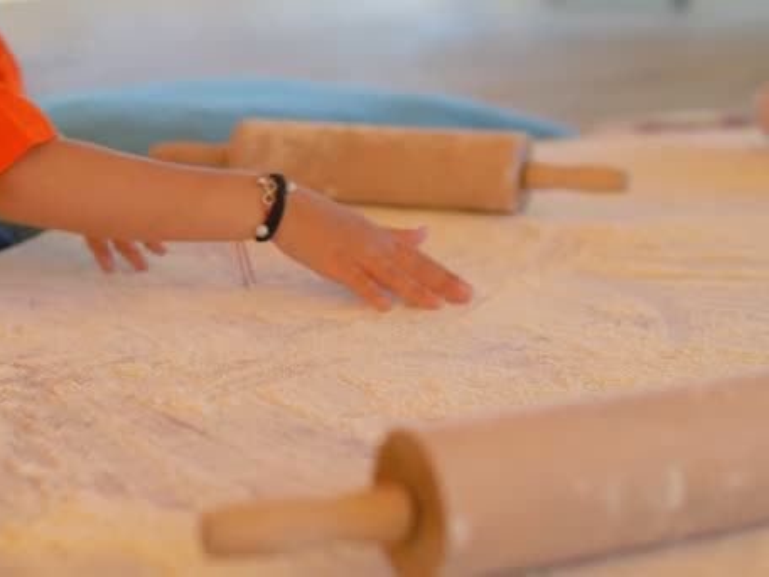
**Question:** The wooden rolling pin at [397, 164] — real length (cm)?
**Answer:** 40 cm

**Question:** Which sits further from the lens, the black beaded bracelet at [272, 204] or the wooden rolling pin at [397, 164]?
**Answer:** the wooden rolling pin

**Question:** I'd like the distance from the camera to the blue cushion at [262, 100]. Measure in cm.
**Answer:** 202 cm

